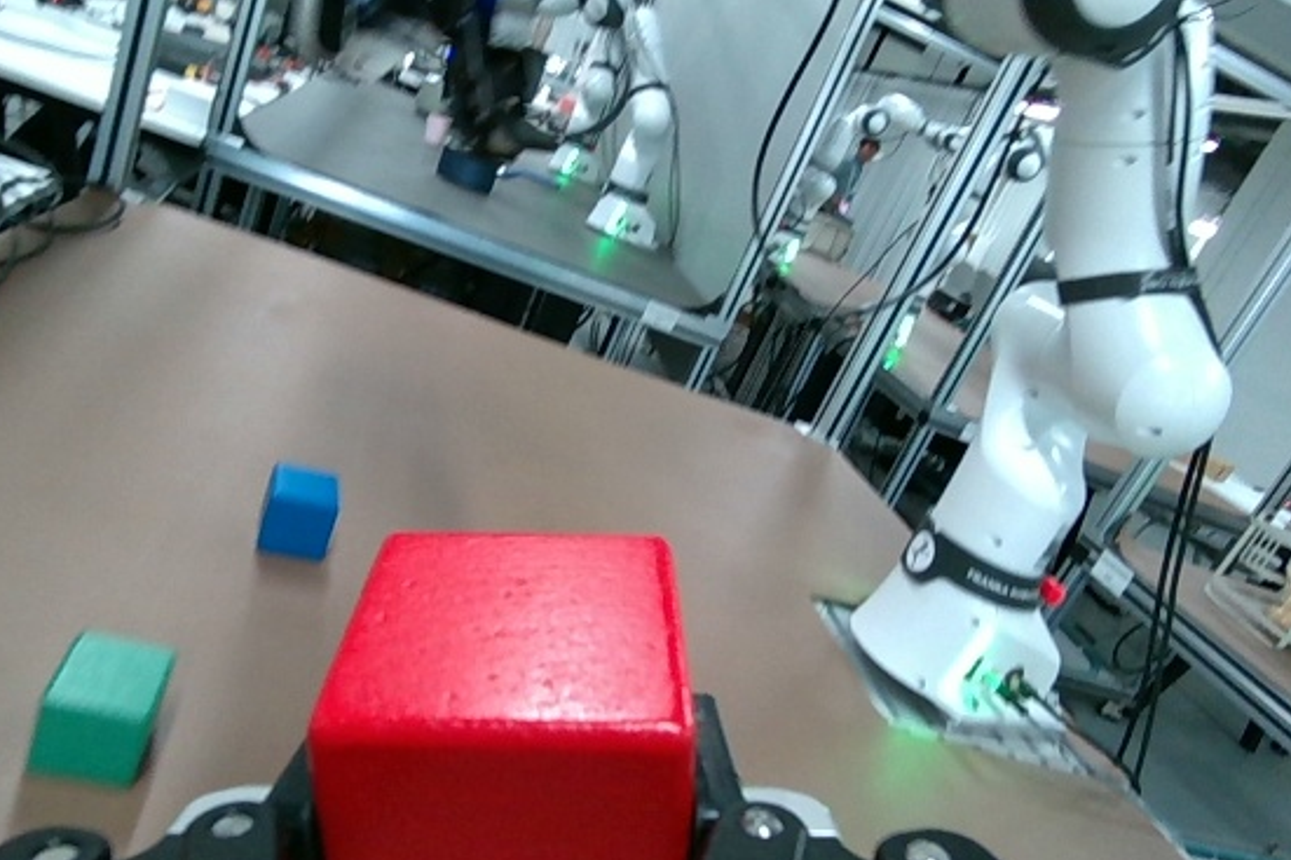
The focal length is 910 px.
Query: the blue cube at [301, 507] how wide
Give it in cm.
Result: About 5.0 cm.
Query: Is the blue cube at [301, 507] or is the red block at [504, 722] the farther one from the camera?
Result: The blue cube.
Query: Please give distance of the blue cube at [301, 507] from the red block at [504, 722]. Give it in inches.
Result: About 23.1 in.
